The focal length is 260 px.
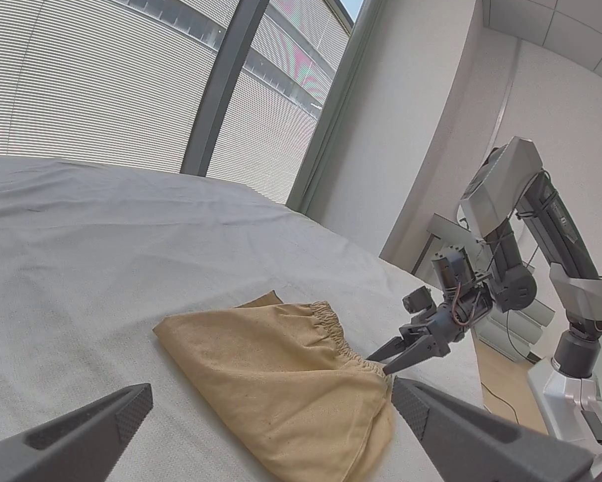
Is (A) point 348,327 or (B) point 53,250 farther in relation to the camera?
(A) point 348,327

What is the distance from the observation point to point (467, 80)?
80.29 inches

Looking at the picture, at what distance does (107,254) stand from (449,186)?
2.72 m

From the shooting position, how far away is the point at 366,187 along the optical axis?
205.1 centimetres

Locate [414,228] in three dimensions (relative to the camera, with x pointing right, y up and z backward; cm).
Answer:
(112.2, 13.0, -247.5)

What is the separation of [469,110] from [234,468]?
3034 mm

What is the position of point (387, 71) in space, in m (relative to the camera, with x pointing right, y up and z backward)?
(0.728, 1.371, -1.861)

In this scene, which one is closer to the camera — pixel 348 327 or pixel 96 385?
pixel 96 385

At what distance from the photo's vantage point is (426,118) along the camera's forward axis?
1804mm

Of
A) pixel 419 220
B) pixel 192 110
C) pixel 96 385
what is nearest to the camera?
pixel 96 385

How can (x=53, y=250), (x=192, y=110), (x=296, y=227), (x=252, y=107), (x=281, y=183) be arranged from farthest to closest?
(x=281, y=183) > (x=252, y=107) > (x=192, y=110) > (x=296, y=227) > (x=53, y=250)

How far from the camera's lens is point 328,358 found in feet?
1.03

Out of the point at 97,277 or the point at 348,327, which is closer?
the point at 97,277

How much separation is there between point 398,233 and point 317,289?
1.87 meters

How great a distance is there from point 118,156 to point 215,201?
626 millimetres

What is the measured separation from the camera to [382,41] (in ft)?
6.03

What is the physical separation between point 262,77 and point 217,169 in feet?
2.14

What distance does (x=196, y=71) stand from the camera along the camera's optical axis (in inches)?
46.96

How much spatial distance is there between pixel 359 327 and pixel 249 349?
270 millimetres

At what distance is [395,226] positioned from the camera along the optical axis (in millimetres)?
2033

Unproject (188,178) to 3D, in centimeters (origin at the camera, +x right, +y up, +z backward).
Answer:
(-56.0, 32.3, -120.1)

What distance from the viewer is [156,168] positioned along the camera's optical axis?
1259 mm

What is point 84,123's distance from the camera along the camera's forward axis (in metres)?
0.83
